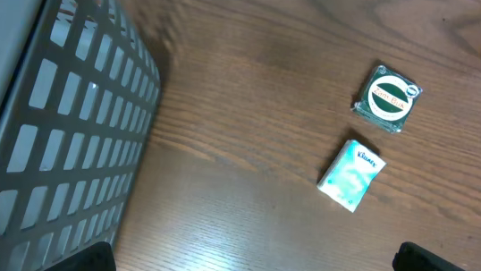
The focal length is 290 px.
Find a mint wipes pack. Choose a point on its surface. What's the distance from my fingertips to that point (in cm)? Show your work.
Where the fingertips would meet: at (249, 259), depth ≈ 9.5 cm
Mint wipes pack: at (358, 165), depth ≈ 34.8 cm
Forward = object depth - fingertip depth = 34.8 - 9.5 = 25.3 cm
Right of the fingertips ≈ 12.8 cm
Down from the fingertips ≈ -2.4 cm
Total distance = sqrt(forward^2 + right^2 + down^2) = sqrt(25.3^2 + 12.8^2 + (-2.4)^2) = 28.5 cm
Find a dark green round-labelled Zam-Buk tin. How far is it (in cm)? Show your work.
Pixel: (391, 93)
Edge pixels: (374, 123), (401, 75)
Apparent size = sqrt((401 - 374)^2 + (123 - 75)^2) = 55 px
Physical size ≈ 6.7 cm
Depth = focal length * physical size / apparent size = 290 * 6.7 / 55 = 35.3 cm
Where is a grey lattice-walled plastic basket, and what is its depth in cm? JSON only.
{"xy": [55, 129], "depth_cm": 17.7}
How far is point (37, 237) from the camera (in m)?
0.190
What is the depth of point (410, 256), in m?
0.084
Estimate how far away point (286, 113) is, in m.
0.384
